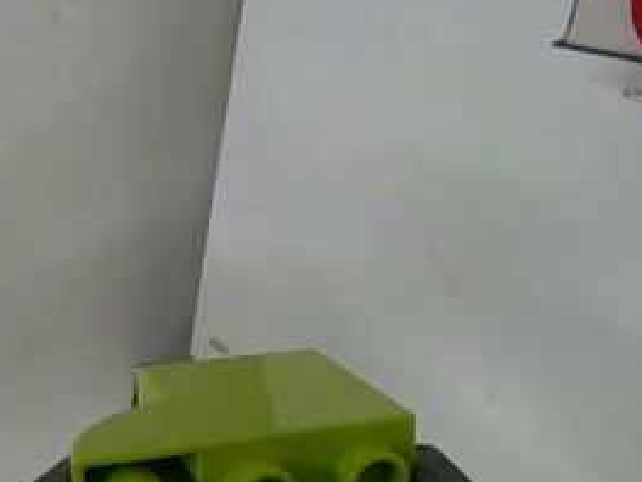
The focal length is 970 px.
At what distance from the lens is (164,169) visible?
0.82 m

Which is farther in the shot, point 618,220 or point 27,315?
point 27,315

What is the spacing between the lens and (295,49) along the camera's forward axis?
650 millimetres

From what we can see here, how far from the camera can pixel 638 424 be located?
1.358ft

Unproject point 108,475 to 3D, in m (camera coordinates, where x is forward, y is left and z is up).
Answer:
(0.121, 0.027, -0.030)

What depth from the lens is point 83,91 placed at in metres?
0.76

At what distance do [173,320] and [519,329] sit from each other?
1.487 ft

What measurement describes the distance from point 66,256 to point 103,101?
12.9 centimetres

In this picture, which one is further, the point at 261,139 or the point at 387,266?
the point at 261,139

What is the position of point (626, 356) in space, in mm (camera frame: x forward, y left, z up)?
(421, -133, -51)

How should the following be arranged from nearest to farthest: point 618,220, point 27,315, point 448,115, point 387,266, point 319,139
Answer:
1. point 618,220
2. point 448,115
3. point 387,266
4. point 319,139
5. point 27,315

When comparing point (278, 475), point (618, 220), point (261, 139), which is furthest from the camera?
point (261, 139)

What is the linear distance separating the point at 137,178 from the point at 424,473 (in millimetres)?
706

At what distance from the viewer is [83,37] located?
74.7 cm

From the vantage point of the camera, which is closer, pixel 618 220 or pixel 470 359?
pixel 618 220

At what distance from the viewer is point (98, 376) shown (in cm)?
83.5

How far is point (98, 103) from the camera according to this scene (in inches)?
30.24

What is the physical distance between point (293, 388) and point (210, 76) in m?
0.69

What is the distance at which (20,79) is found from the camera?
28.63 inches

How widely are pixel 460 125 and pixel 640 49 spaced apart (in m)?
0.12

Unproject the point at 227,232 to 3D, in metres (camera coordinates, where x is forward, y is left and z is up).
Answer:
(0.724, 0.071, 0.005)

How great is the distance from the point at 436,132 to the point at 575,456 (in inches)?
7.44

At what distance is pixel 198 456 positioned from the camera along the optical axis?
0.395ft
